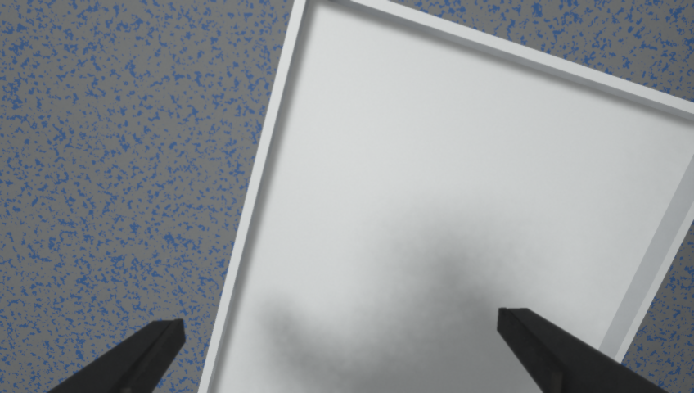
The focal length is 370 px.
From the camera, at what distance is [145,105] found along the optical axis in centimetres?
15.4

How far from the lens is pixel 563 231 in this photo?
0.166m

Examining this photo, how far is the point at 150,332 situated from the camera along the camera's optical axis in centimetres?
9.5

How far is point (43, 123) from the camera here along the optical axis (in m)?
0.155

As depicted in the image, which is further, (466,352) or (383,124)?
(466,352)

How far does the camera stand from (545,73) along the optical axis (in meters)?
0.152

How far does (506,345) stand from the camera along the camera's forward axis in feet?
0.584

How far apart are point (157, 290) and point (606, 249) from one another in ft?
0.675

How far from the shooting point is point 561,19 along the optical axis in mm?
150

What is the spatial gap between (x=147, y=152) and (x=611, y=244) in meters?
0.209

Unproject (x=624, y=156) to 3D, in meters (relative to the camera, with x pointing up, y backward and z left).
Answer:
(0.017, -0.160, -0.119)

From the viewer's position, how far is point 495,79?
152 millimetres

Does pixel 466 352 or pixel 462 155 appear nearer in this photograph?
pixel 462 155

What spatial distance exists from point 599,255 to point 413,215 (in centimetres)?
8.8

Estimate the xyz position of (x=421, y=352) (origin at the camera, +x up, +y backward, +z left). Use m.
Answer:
(-0.075, -0.178, -0.036)

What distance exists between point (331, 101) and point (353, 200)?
4.3 centimetres
